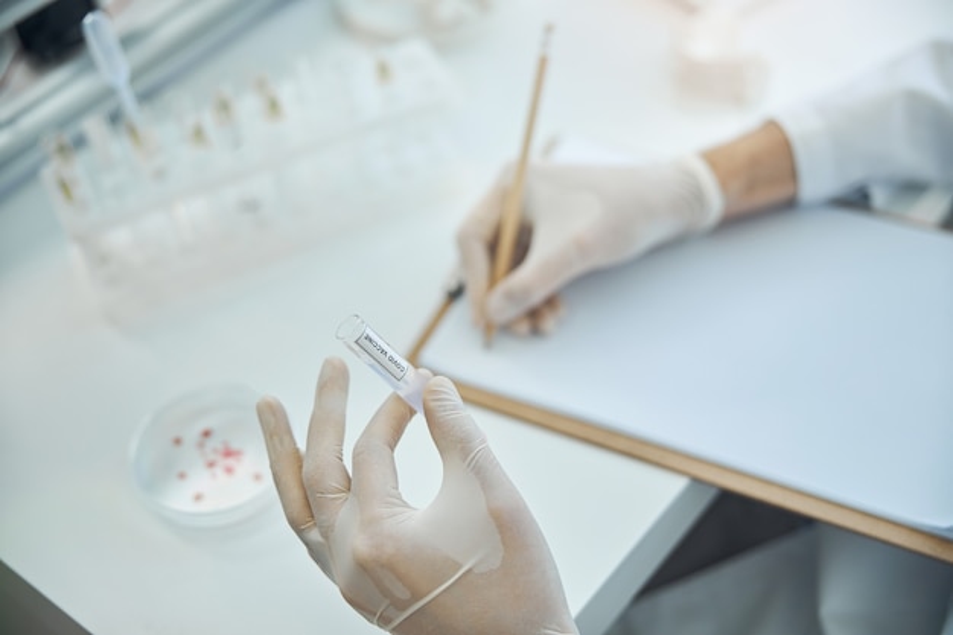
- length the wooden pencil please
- Roughly 178 millimeters at its longest.
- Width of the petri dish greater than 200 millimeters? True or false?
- False.
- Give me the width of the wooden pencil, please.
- 7 millimeters
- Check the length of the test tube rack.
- It's about 239 millimeters long.
